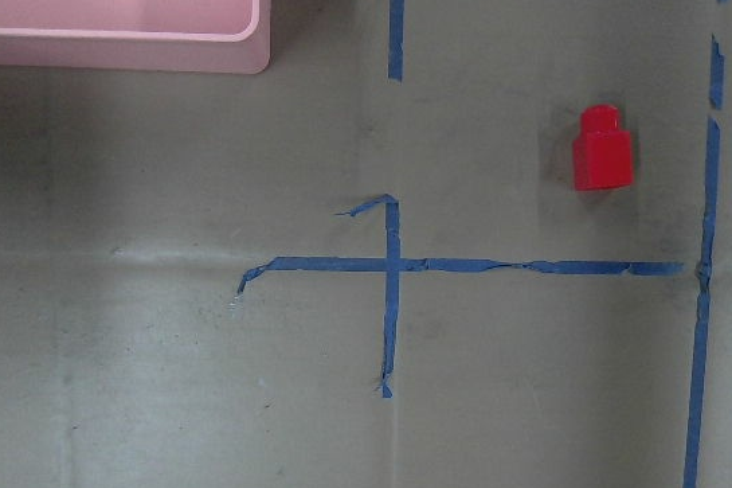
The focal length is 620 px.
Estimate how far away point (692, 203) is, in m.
0.471
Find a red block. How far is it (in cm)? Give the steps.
Position in the image: (602, 148)
Edges: (600, 105), (605, 190)
Span in the image = √((605 − 600)² + (190 − 105)²) = 85 px
Real span ≈ 6.0 cm
Distance from the camera = focal length × real span / span in the image = 620 × 6.0 / 85 = 43.8 cm
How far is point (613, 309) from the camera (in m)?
0.479
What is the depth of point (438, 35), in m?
0.454
